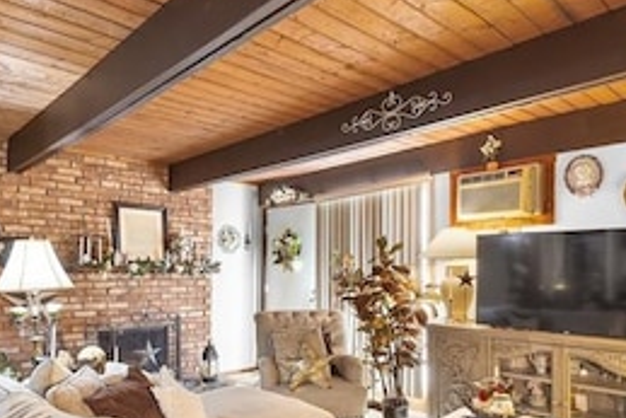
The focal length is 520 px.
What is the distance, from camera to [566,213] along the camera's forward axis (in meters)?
4.08

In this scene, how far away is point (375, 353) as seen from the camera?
4151mm

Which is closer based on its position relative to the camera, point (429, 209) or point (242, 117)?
point (242, 117)

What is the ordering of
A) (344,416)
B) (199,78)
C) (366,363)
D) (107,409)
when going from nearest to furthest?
(107,409) < (199,78) < (344,416) < (366,363)

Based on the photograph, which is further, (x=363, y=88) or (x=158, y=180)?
(x=158, y=180)

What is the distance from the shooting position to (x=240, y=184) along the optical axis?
624cm

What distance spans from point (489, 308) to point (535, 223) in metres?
0.75

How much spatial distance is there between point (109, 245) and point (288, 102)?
2444mm

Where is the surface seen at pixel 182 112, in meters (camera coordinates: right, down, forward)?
(-0.96, -0.64, 3.77)

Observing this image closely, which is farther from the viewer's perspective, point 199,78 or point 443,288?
point 443,288

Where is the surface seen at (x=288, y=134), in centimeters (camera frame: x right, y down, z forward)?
(-21, -51, 401)

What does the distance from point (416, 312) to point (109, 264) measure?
9.23 ft

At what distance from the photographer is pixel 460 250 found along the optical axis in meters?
4.22

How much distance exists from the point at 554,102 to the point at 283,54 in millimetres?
1969

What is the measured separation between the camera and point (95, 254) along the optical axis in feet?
15.4

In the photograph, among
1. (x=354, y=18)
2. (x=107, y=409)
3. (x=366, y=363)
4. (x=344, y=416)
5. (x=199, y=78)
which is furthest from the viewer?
(x=366, y=363)

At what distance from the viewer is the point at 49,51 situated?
262cm

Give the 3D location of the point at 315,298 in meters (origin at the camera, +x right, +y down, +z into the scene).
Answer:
(-0.01, 1.09, 5.84)

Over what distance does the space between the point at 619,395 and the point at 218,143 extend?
11.7 ft

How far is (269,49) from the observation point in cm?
275

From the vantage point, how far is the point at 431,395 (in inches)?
161

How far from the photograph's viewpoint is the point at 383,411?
13.6ft

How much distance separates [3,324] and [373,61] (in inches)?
141
